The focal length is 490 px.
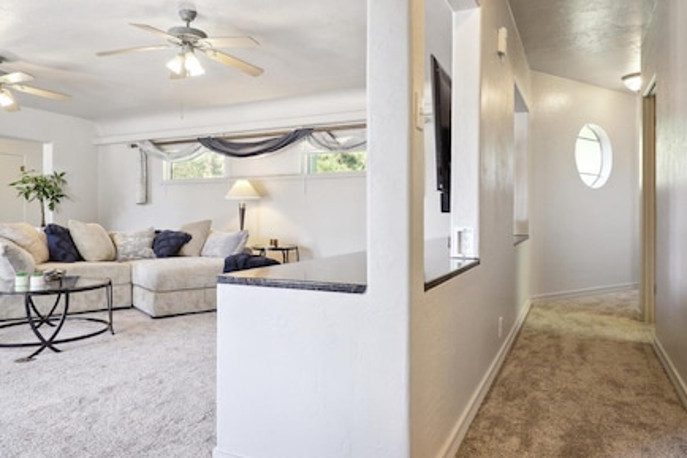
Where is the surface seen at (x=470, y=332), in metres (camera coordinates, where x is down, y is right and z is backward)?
(0.49, 0.60, -2.33)

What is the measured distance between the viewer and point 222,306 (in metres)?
1.82

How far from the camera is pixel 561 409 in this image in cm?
242

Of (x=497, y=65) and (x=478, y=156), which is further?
(x=497, y=65)

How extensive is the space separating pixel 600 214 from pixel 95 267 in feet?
18.2

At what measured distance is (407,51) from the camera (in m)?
1.50

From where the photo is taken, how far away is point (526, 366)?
3.11 m

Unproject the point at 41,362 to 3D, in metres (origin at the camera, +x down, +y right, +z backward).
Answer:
(0.86, -1.95, -3.24)

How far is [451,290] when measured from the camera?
1988 mm

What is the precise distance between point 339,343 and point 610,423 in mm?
1497

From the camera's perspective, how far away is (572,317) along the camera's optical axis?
4.50m

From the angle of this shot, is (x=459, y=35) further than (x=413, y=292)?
Yes

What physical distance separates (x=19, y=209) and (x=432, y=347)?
847cm

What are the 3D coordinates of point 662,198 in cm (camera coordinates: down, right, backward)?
(-19, 201, -307)

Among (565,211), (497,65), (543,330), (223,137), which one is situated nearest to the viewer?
(497,65)

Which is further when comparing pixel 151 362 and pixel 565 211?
pixel 565 211

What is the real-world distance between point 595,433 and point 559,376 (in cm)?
78

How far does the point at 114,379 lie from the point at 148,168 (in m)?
5.12

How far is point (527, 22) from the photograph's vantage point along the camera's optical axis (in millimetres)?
3802

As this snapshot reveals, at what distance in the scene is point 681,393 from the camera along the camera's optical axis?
8.38 ft

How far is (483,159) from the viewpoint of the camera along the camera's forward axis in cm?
258

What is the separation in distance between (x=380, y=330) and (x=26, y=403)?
2075mm

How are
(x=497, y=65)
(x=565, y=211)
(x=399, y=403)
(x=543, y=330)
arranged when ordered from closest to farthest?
(x=399, y=403) < (x=497, y=65) < (x=543, y=330) < (x=565, y=211)
